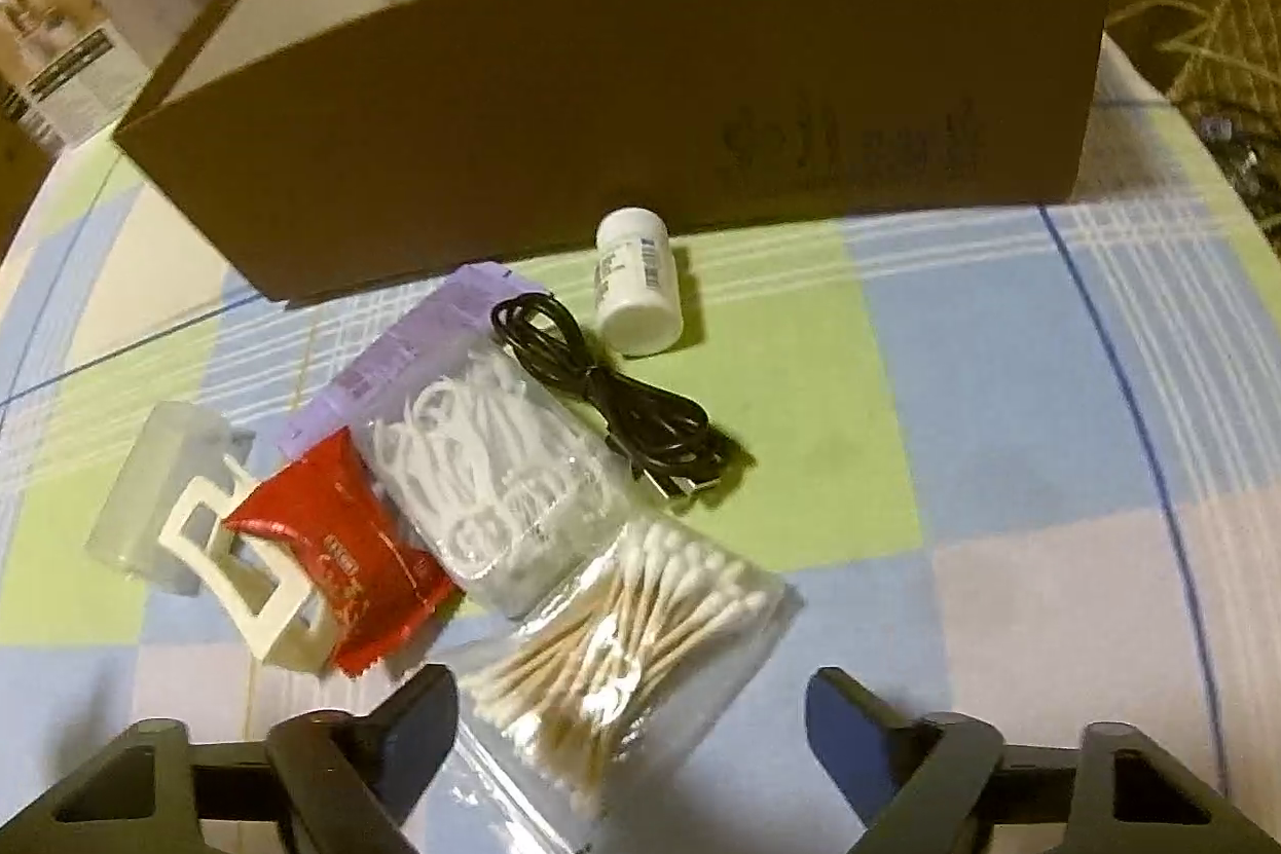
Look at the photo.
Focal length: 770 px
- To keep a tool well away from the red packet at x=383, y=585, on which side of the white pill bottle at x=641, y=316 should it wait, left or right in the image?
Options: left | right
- right
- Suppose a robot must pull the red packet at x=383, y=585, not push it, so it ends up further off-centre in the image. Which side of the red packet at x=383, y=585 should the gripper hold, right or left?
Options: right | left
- left
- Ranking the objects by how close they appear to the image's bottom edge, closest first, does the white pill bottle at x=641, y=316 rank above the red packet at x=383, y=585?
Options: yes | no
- no
